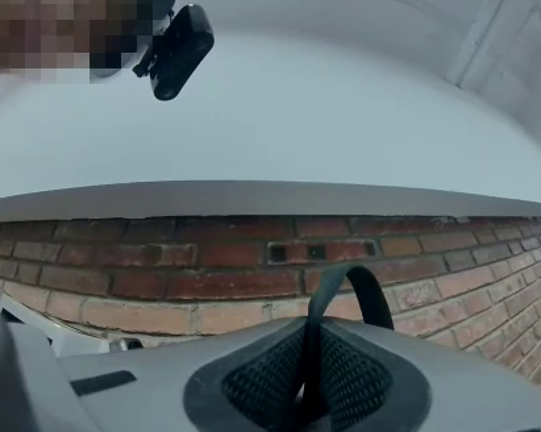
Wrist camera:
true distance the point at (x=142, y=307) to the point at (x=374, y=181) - 18 in
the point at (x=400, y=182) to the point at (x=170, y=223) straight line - 18 in
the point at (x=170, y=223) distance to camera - 16 in
